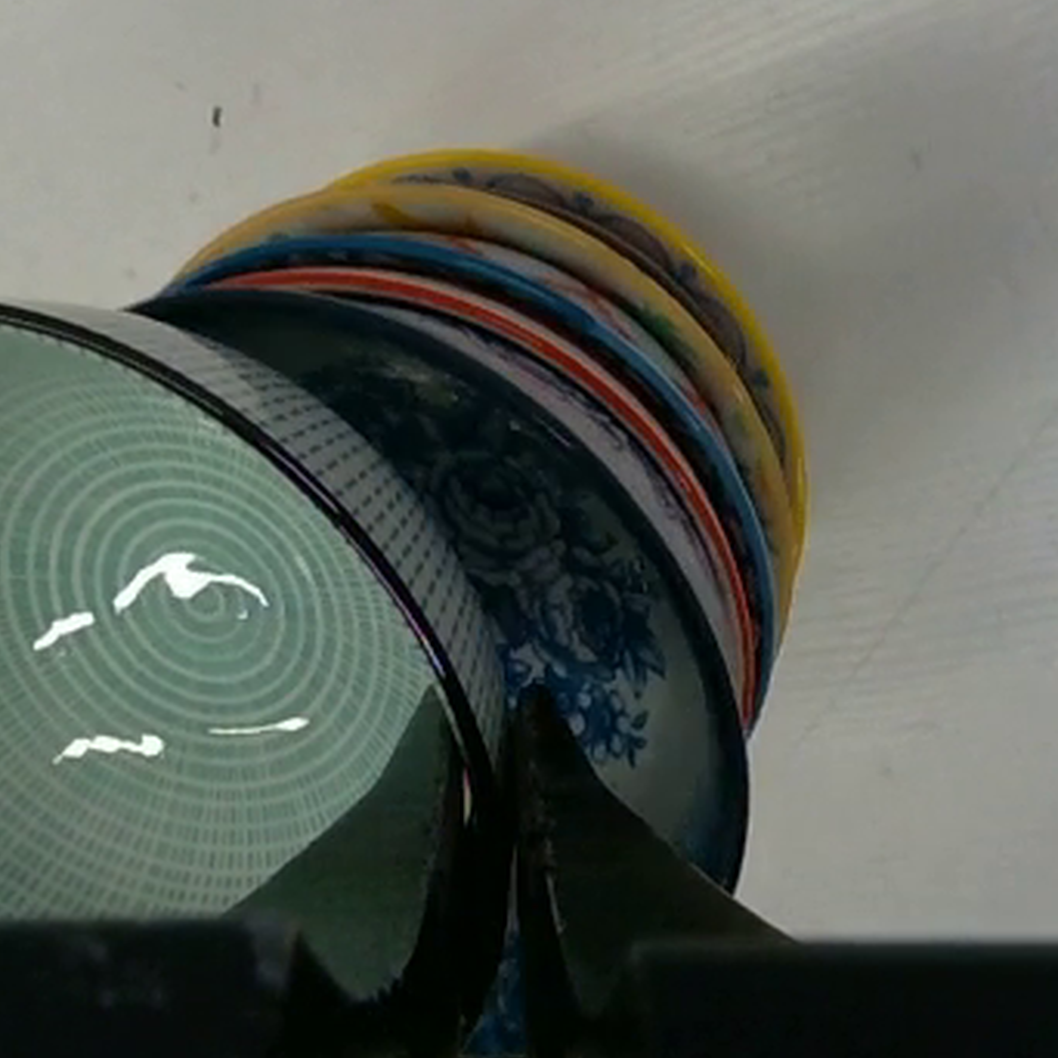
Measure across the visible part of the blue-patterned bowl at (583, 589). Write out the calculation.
Physical size: about 8.2 cm
Edges: (281, 295), (747, 769)
Apparent size = sqrt((747 - 281)^2 + (769 - 295)^2) = 665 px
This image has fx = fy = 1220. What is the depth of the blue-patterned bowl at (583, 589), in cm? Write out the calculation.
Depth = focal length * physical size / apparent size = 1220 * 8.2 / 665 = 15.0 cm
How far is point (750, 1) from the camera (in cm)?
23.6
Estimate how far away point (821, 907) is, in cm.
29.8
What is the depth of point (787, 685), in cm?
28.1
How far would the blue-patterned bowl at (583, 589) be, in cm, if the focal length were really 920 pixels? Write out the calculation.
Depth = focal length * physical size / apparent size = 920 * 8.2 / 665 = 11.3 cm
